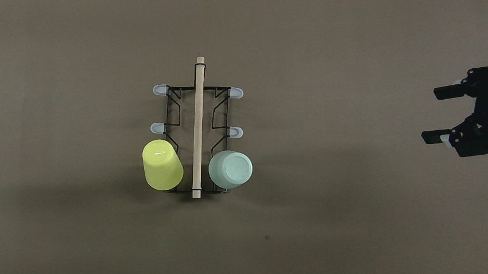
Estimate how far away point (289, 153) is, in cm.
85.2
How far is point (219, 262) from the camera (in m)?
0.831
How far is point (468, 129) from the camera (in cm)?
52.8
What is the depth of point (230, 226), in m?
0.840
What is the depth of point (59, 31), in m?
0.886
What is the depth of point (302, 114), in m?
0.865
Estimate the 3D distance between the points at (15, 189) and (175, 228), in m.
0.352
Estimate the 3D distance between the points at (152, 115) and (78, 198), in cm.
23.8
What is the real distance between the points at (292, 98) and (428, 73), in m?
0.309
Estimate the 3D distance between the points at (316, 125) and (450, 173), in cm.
30.3
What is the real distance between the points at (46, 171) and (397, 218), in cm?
75.9
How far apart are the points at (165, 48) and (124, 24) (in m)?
0.108
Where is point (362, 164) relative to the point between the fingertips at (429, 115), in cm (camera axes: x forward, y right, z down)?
25.1, 0.6, 9.2
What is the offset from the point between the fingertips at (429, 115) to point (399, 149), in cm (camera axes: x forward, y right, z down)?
25.2, 8.7, 5.9
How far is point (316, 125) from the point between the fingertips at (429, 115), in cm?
27.8
